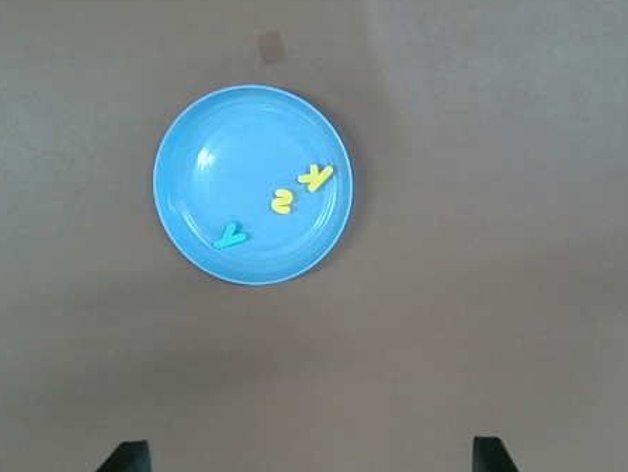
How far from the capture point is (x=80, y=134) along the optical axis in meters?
0.575

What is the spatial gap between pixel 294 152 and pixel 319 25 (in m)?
0.127

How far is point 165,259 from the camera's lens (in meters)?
0.589

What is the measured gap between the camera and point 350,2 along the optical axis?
0.537 metres

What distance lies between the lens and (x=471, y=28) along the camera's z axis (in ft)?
1.746

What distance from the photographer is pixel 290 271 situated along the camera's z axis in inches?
22.11

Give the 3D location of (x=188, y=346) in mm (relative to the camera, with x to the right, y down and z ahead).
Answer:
(-136, 121, 602)

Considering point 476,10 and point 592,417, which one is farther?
point 592,417

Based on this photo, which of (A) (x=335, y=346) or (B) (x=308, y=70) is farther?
(A) (x=335, y=346)

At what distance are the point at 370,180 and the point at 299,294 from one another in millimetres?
142

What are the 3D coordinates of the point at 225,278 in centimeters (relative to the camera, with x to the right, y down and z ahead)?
(-9.0, 4.4, 56.4)

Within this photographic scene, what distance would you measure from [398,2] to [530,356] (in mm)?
396

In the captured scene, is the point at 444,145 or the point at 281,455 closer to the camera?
the point at 444,145

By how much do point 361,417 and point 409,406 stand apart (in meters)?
0.055

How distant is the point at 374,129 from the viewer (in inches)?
21.80

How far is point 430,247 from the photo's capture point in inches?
22.36

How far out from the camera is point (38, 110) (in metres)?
0.574

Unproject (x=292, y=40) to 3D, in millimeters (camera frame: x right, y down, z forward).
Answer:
(-20, -195, 546)

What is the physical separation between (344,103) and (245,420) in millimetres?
363

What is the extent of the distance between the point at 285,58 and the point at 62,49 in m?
0.225

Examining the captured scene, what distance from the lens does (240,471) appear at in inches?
24.48
